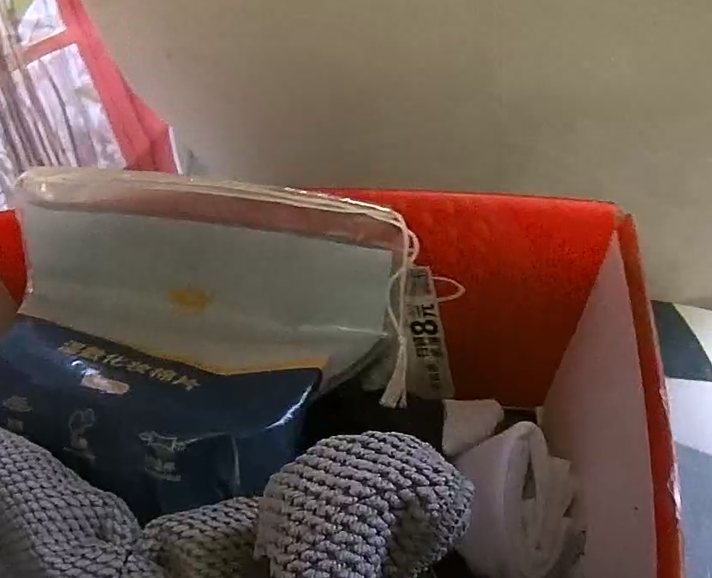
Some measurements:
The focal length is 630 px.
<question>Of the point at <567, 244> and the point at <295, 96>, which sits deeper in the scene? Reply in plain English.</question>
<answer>Between the point at <567, 244> and the point at <295, 96>, the greater distance from the camera belongs to the point at <295, 96>.</answer>
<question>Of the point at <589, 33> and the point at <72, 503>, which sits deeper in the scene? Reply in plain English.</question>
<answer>Between the point at <589, 33> and the point at <72, 503>, the greater distance from the camera belongs to the point at <589, 33>.</answer>
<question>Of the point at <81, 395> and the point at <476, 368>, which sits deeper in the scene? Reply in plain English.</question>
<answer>Between the point at <81, 395> and the point at <476, 368>, the greater distance from the camera belongs to the point at <476, 368>.</answer>
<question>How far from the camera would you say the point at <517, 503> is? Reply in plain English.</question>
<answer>Measured from the camera, the point at <517, 503> is 0.186 meters away.</answer>
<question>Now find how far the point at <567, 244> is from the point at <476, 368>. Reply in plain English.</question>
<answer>Measured in 3D, the distance from the point at <476, 368> to the point at <567, 244> is 0.075 meters.</answer>
